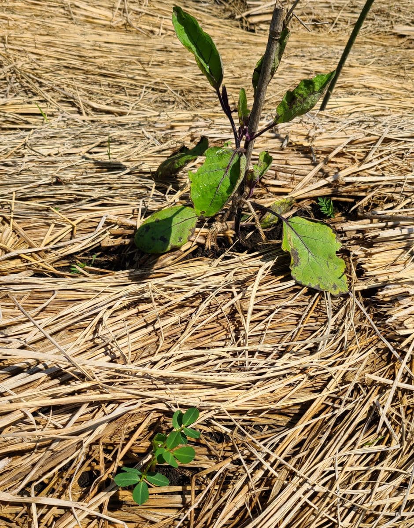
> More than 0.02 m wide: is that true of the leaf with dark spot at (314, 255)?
Yep
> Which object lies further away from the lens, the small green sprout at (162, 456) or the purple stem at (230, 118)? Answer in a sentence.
The purple stem is further away.
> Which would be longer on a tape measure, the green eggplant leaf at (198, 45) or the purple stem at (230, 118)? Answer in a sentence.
The green eggplant leaf is bigger in reality.
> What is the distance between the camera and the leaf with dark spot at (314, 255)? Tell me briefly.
Roughly 0.566 m from the viewpoint.
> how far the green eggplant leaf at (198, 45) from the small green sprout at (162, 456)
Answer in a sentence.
I get 0.395 m.
